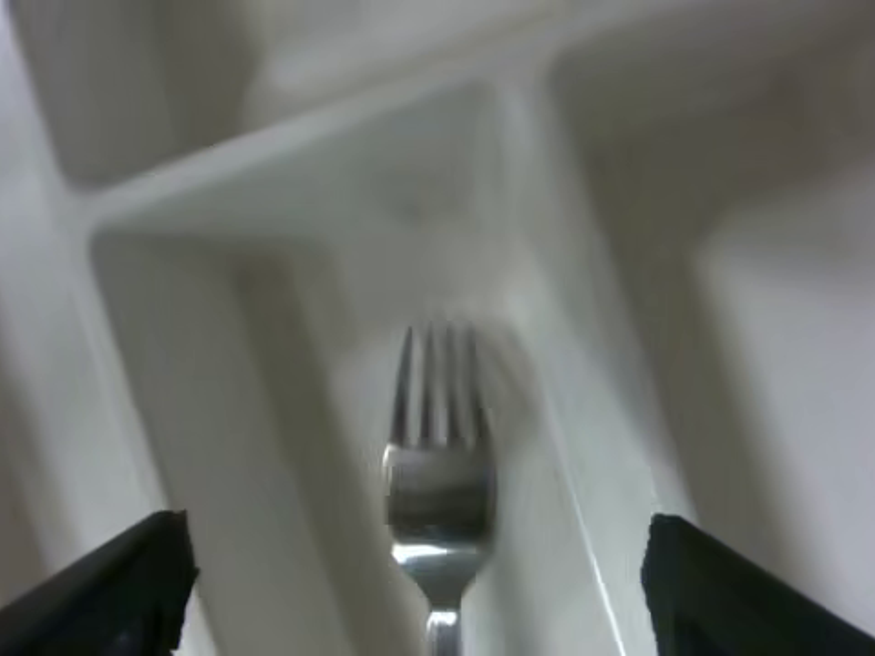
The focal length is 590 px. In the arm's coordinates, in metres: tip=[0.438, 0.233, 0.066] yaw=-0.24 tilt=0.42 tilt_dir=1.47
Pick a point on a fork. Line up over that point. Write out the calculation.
Fork: at (436, 478)
Where the gripper would land: (426, 463)
Gap right in the picture ≈ 0.003 m
Gap up in the picture ≈ -0.003 m
Picture right, in the arm's axes = (cos(yaw), sin(yaw)) = (cos(-0.24), sin(-0.24)) = (0.971, -0.238)
Picture up, in the arm's axes = (-sin(yaw), cos(yaw)) = (0.238, 0.971)
Move = gap right * picture right + gap up * picture up = 0.003 * (0.971, -0.238) + (-0.003) * (0.238, 0.971) = (0.002, -0.004) m
Target = tip + move = (0.438, 0.233) + (0.002, -0.004) = (0.440, 0.229) m
Length of the move = sqrt(0.002^2 + (-0.004)^2) = 0.004 m
Lined up before moving (within 0.02 m)? 0.004 < 0.02, so yes
